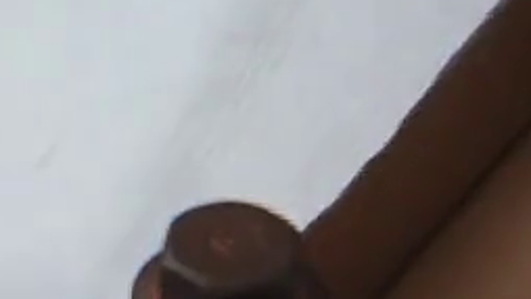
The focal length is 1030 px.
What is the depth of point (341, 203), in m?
0.278
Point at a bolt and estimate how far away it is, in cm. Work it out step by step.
Position in the image: (231, 262)
Edge pixels: (159, 271), (299, 271)
Apparent span = 299 - 159 = 140 px
Actual span ≈ 1.4 cm
Depth = focal length · actual span / apparent span = 1030 · 1.4 / 140 = 10.3 cm
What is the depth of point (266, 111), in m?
0.375
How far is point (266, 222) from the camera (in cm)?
10.2
